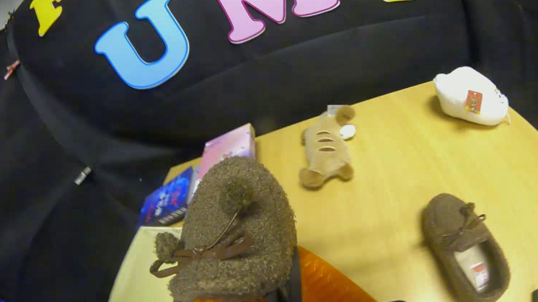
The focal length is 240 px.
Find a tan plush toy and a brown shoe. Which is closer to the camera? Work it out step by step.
Tan plush toy: at (327, 150), depth ≈ 50.1 cm
Brown shoe: at (458, 236), depth ≈ 24.2 cm
Comparison: 24.2 < 50.1
Closer to the camera: brown shoe
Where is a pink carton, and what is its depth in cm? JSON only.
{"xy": [234, 144], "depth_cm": 61.8}
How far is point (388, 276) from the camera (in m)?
0.29
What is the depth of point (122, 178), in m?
0.93
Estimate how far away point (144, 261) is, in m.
0.35
